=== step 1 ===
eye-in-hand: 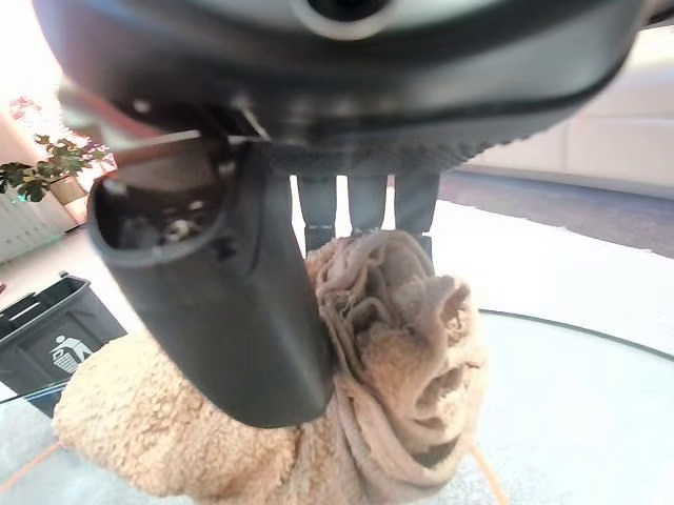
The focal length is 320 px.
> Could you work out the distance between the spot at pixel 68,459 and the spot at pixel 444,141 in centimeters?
around 28.1cm
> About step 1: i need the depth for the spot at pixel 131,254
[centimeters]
around 5.4cm
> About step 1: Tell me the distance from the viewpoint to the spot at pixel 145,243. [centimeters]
around 5.5cm
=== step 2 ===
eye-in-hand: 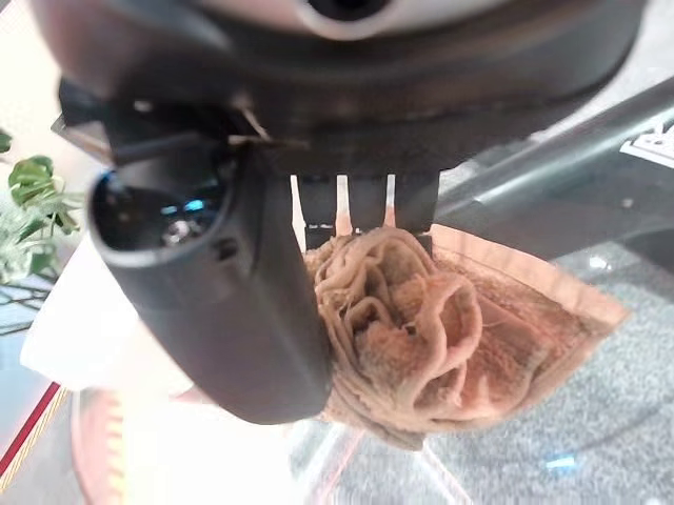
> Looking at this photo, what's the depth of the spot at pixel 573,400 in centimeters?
around 37.3cm
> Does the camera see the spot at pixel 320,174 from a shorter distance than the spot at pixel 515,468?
yes
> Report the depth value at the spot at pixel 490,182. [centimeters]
around 18.5cm
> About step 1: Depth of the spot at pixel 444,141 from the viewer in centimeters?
around 6.0cm
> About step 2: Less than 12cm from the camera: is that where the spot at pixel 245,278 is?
yes
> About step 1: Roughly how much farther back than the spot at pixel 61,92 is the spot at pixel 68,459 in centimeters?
around 15.2cm
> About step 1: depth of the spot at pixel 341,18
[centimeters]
around 4.0cm
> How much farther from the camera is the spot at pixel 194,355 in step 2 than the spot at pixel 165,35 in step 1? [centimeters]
3.0cm
